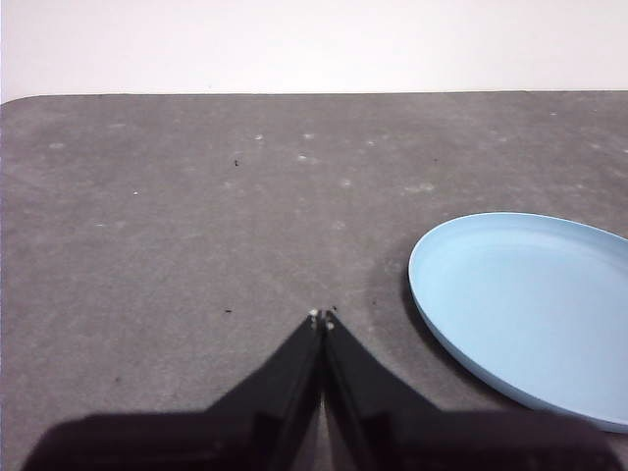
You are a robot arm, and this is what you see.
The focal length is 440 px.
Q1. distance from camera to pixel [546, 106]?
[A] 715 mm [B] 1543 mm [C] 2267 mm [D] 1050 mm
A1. [A] 715 mm

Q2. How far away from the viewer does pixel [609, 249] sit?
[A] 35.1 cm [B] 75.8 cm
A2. [A] 35.1 cm

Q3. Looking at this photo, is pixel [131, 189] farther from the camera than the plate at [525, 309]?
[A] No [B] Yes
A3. [B] Yes

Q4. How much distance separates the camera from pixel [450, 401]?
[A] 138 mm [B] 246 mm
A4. [B] 246 mm

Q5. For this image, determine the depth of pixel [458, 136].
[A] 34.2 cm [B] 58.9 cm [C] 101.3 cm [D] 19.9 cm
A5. [B] 58.9 cm

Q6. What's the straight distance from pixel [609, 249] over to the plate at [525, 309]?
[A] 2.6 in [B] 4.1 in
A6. [B] 4.1 in

